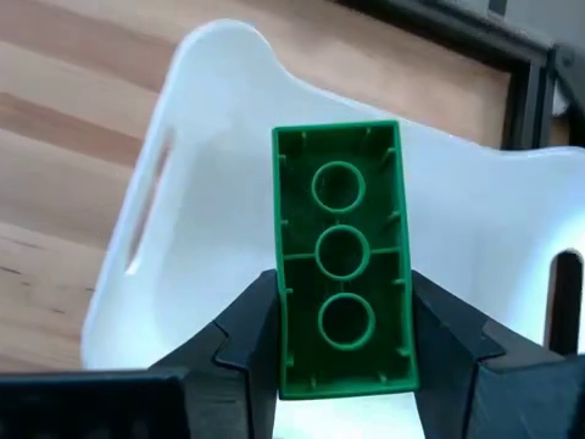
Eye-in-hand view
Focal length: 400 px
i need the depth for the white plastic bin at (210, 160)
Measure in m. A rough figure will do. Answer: I'd estimate 0.21 metres.
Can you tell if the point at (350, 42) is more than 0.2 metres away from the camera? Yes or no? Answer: yes
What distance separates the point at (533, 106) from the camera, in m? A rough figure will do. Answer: The depth is 0.25 metres.
